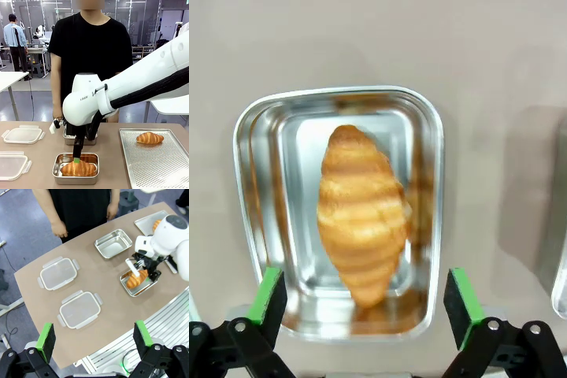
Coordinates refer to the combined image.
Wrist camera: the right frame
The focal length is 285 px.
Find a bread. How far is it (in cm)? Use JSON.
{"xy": [361, 224], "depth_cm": 18.4}
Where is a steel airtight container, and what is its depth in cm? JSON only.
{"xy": [262, 205], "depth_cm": 19.9}
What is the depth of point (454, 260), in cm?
24.1
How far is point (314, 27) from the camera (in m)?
0.19
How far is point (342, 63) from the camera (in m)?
0.20
